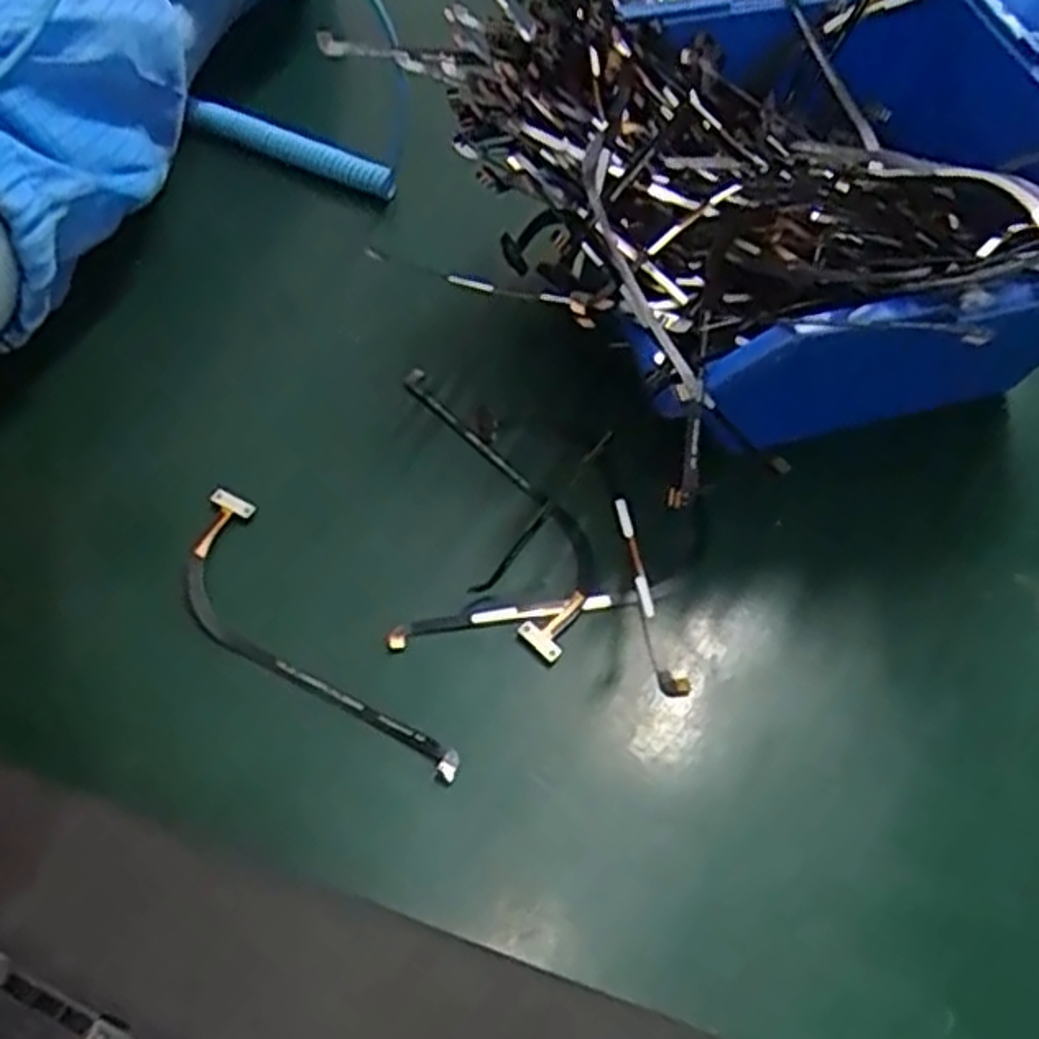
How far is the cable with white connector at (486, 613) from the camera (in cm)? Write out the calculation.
Opposite edges: (417, 367), (417, 637)
Physical size ≈ 6.5 cm
Size in the image = 637 − 367 = 270 px
Focal length ≈ 970 px
Depth = focal length × physical size ÷ size in the image = 970 × 6.5 ÷ 270 = 23.4 cm
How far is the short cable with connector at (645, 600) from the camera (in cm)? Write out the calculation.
Opposite edges: (614, 501), (682, 698)
Physical size ≈ 4.8 cm
Size in the image = √((682 − 614)² + (698 − 501)²) = 208 px
Depth = focal length × physical size ÷ size in the image = 970 × 4.8 ÷ 208 = 22.4 cm
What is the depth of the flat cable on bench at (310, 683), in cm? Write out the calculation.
Opposite edges: (209, 497), (446, 785)
Physical size ≈ 8.2 cm
Size in the image = √((446 − 209)² + (785 − 497)²) = 373 px
Depth = focal length × physical size ÷ size in the image = 970 × 8.2 ÷ 373 = 21.3 cm
